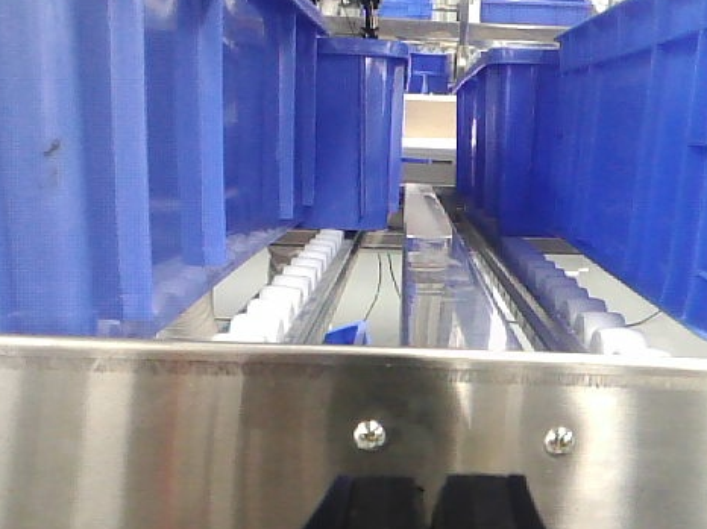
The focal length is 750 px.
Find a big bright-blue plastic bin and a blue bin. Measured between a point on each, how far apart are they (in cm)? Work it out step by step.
Big bright-blue plastic bin: at (509, 112), depth ≈ 69.0 cm
Blue bin: at (360, 120), depth ≈ 71.2 cm
Difference across the image ≈ 13.8 cm
Depth difference = 71.2 − 69.0 = 2.2 cm
Total distance = √(difference across the image² + depth difference²) = √(13.8² + 2.2²) = 14.0 cm
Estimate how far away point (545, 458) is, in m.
0.232
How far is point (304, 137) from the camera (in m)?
0.654
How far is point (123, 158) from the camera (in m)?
0.249
